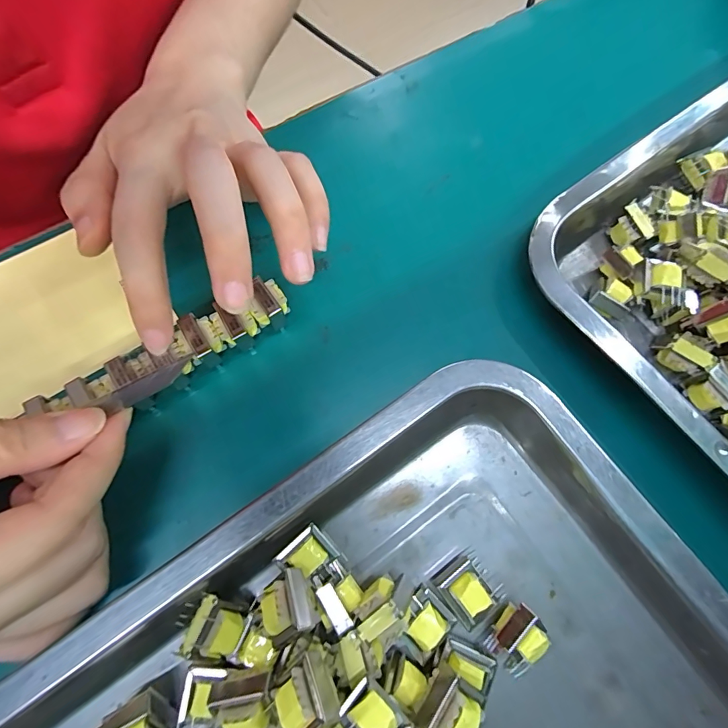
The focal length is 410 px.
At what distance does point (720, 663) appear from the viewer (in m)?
0.155

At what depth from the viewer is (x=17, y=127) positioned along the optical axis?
0.212 metres

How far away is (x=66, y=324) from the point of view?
0.193 metres

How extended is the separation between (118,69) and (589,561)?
0.333 metres

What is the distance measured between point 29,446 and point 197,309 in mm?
78

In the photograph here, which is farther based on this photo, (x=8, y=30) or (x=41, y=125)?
(x=41, y=125)

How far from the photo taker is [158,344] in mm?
168

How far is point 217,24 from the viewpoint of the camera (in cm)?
22.2

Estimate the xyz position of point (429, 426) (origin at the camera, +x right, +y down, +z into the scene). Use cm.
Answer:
(2.8, 2.7, 17.9)

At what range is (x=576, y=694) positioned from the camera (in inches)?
6.28

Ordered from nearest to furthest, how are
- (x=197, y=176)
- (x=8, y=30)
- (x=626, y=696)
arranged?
1. (x=197, y=176)
2. (x=626, y=696)
3. (x=8, y=30)

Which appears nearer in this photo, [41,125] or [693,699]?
[693,699]

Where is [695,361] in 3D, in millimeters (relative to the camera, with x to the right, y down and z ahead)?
(150, -1, 187)

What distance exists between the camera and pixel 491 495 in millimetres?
179

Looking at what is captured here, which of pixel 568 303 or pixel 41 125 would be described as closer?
pixel 568 303

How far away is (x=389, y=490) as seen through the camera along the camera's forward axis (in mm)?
178

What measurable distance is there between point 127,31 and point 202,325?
164mm

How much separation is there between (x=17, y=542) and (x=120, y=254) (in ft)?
0.322

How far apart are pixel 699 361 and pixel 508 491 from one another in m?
0.106

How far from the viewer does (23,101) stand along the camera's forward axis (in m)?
0.208

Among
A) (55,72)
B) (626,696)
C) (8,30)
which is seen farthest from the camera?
(55,72)

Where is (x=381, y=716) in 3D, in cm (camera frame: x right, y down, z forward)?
(0.5, 10.7, 12.5)

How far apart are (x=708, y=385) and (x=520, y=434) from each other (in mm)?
85
